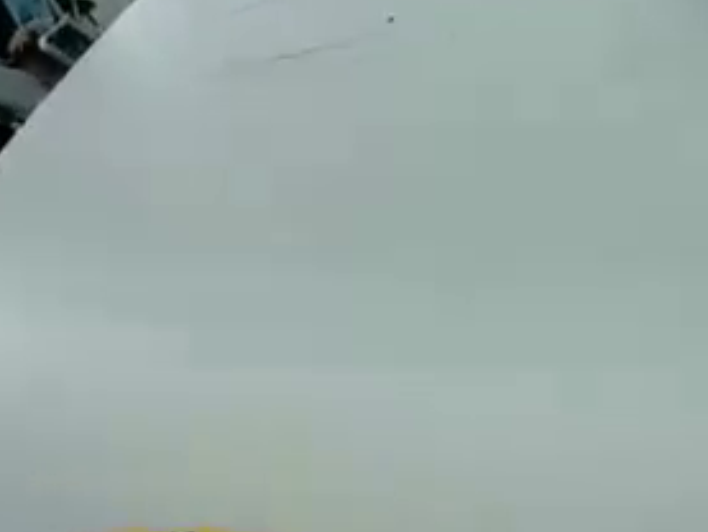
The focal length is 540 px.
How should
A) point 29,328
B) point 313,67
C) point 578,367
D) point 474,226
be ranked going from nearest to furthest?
1. point 578,367
2. point 474,226
3. point 29,328
4. point 313,67

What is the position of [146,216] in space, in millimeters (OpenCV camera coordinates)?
(-176, -44, 438)

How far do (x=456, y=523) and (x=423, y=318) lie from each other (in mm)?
107

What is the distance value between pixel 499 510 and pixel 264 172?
0.988 feet

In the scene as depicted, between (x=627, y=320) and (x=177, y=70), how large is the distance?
598 mm

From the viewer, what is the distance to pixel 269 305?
0.323 m

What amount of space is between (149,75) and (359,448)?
61.0 cm

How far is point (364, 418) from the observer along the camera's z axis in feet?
0.836

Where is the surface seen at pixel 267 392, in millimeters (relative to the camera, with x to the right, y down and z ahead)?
(-45, 68, 282)

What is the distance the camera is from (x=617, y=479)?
0.645 ft

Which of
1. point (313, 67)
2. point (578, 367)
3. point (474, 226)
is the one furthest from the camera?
point (313, 67)

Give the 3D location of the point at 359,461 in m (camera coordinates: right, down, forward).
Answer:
(0.006, 0.090, 0.241)

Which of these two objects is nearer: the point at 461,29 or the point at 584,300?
the point at 584,300

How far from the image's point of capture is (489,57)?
1.329 feet

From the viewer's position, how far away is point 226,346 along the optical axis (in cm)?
31.4

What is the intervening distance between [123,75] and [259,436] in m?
0.658

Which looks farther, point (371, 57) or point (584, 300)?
point (371, 57)

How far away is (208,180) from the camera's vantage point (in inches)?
17.20

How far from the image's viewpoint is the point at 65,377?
1.130ft

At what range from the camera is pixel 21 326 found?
40.5cm

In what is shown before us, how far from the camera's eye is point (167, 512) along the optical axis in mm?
249

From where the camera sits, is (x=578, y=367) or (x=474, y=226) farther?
(x=474, y=226)

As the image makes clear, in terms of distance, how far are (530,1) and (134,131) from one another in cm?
44.7
